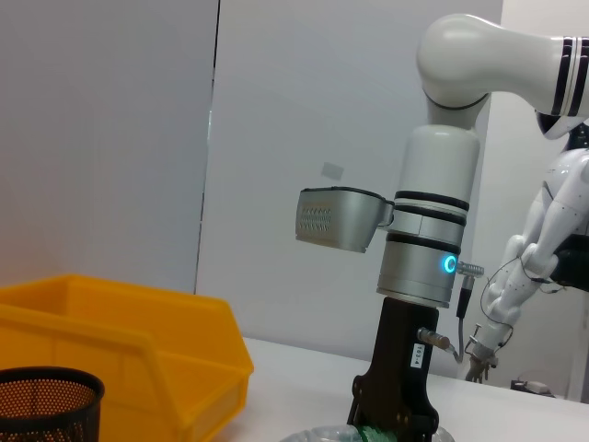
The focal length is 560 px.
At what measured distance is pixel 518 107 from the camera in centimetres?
242.3

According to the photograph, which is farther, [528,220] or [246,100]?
[528,220]

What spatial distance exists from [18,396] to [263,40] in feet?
2.026

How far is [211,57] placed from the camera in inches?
33.14

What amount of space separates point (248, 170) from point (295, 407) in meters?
0.374

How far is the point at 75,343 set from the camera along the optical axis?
16.82 inches

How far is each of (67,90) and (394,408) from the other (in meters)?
0.424

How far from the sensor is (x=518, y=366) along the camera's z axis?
97.31 inches

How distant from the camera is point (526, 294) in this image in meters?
1.859

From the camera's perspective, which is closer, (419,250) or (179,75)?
(419,250)

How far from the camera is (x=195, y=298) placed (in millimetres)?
541

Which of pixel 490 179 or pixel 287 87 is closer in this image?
pixel 287 87

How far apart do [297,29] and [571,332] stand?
211.9 cm

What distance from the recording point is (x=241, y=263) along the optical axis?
2.796 feet

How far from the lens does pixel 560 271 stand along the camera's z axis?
6.115 feet

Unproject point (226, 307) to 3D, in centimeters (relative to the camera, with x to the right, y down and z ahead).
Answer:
(-5.9, 8.0, 53.3)

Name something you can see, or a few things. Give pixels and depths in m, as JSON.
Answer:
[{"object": "yellow trash can", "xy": [121, 342], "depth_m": 0.413}, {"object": "pen holder", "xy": [46, 405], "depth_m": 0.363}]

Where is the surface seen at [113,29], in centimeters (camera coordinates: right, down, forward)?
(-19.0, -21.1, 61.7)
